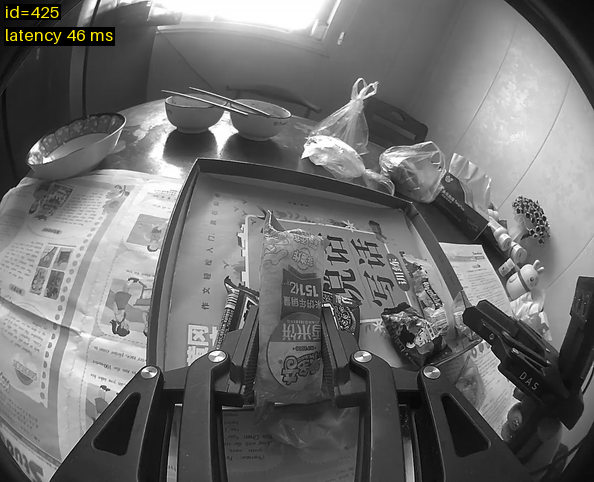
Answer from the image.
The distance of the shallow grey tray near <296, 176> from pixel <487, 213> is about 482 mm.
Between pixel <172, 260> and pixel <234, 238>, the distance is 62 mm.
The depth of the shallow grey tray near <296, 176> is 259 mm.
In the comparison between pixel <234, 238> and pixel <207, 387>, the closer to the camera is pixel <207, 387>.
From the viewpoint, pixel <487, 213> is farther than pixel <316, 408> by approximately 287 mm.
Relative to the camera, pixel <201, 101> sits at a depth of 299 mm.
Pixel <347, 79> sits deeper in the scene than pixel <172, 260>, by 805 mm.
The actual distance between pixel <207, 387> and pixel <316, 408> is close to 75 mm.
